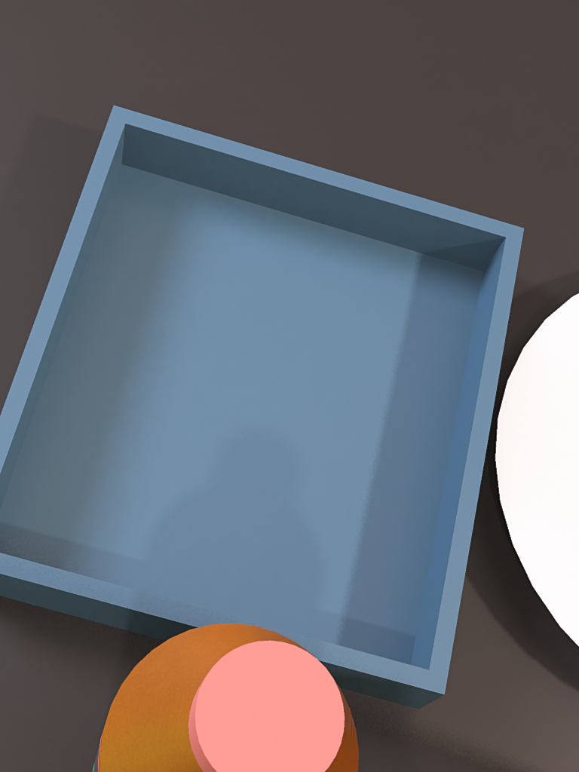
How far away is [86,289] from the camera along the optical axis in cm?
47.8

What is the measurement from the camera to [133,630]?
16.90 inches

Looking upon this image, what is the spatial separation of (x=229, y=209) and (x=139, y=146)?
45 mm

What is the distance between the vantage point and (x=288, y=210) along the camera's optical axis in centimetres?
50.6

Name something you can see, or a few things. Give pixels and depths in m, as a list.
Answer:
- tray (258,406): 0.471 m

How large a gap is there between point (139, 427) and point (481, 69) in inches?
9.43

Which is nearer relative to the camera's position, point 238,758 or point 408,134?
point 238,758

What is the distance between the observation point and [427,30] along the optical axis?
56.5cm

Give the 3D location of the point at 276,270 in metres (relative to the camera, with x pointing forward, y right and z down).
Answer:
(0.496, -0.005, -0.047)

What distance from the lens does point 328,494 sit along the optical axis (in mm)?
461

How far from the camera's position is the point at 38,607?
0.429 meters

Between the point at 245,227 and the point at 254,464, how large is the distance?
0.104 m

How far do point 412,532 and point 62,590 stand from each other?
136mm

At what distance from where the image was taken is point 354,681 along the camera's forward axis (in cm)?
42.3

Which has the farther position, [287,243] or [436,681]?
[287,243]

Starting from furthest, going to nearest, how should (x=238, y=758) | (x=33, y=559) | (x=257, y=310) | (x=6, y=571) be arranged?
(x=257, y=310), (x=33, y=559), (x=6, y=571), (x=238, y=758)

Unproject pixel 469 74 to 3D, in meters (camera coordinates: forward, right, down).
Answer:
(0.559, 0.082, -0.143)

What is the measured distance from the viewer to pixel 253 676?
0.802 ft
